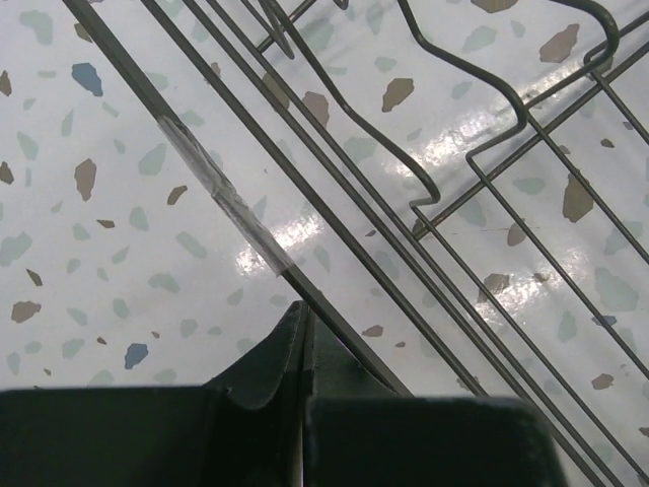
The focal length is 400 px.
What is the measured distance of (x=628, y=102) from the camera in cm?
18.1

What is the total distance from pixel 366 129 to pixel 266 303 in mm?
105

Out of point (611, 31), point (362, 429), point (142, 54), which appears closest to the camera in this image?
point (362, 429)

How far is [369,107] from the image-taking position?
19.5cm

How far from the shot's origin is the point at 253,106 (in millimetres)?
201

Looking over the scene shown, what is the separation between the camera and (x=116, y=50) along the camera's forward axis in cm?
20.6

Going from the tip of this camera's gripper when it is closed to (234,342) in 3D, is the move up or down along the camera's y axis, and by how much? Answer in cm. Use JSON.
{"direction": "down", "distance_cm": 2.9}

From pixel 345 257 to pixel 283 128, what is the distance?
0.073 metres

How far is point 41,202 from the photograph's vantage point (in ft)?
0.728

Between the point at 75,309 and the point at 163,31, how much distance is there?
162 millimetres

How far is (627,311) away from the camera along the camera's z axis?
0.193 meters

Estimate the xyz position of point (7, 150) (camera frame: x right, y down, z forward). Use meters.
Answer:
(-0.182, -0.054, 0.220)

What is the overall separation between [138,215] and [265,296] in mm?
83

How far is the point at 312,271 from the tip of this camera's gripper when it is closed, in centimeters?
6.2

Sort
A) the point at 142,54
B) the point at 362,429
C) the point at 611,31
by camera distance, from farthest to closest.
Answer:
the point at 142,54
the point at 611,31
the point at 362,429

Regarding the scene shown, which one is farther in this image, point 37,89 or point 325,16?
point 37,89

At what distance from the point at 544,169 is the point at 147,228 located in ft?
0.680

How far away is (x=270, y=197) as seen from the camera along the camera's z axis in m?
0.206

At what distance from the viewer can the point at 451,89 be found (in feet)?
0.622

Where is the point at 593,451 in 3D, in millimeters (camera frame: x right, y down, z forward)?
(137, 107, 203)

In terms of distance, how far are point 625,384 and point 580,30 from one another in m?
0.173

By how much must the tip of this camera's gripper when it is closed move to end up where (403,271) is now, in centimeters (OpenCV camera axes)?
(4.5, -1.2, 5.5)

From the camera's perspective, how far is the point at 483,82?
0.615 feet

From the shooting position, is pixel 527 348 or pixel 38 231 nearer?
pixel 527 348

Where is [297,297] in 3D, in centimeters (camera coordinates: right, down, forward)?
(-1.8, 2.7, 21.2)

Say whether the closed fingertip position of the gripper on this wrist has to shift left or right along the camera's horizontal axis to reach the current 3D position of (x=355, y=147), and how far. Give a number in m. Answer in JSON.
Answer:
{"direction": "right", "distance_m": 0.020}

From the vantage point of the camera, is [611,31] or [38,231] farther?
[38,231]
